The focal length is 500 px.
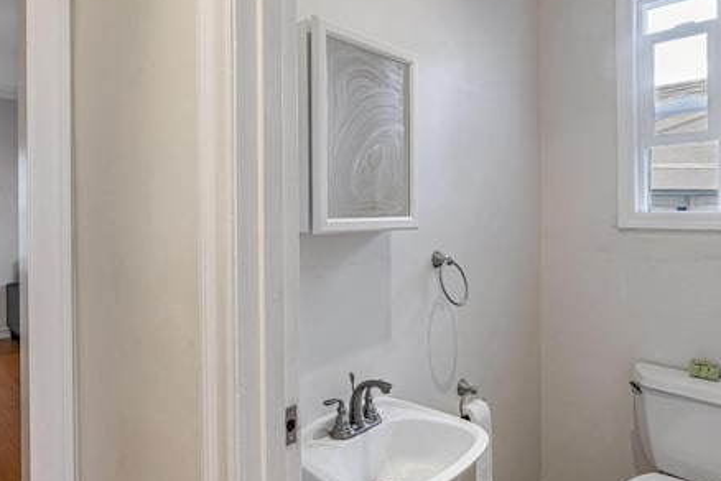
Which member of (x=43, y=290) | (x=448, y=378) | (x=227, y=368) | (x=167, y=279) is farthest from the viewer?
(x=448, y=378)

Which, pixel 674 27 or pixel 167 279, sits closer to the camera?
pixel 167 279

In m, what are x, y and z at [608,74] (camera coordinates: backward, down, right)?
(-2.17, -0.71, 1.06)

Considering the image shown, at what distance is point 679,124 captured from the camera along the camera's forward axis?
6.70 feet

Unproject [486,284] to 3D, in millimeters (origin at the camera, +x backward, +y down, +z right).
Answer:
(-2031, 175, 503)

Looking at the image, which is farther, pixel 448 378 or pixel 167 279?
pixel 448 378

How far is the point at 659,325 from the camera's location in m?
2.09

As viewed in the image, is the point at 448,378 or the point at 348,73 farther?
the point at 448,378

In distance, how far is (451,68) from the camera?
6.03 ft

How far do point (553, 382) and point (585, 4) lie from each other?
1727mm

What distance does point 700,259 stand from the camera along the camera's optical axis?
6.51ft

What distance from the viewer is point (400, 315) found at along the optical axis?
5.38 ft

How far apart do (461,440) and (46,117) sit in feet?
4.42

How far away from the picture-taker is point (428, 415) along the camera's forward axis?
4.83 ft

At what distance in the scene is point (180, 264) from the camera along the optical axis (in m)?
0.86

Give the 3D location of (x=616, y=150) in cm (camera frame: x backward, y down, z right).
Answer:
(-215, -38, 109)

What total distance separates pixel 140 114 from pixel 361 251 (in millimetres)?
731

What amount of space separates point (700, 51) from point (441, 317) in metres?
1.48

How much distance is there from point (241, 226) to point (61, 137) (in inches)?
29.9

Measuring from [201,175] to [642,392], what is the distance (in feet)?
6.34

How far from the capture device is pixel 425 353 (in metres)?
1.74

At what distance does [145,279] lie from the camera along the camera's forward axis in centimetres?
96

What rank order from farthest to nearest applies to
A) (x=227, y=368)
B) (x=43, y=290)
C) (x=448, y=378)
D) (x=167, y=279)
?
1. (x=448, y=378)
2. (x=43, y=290)
3. (x=167, y=279)
4. (x=227, y=368)
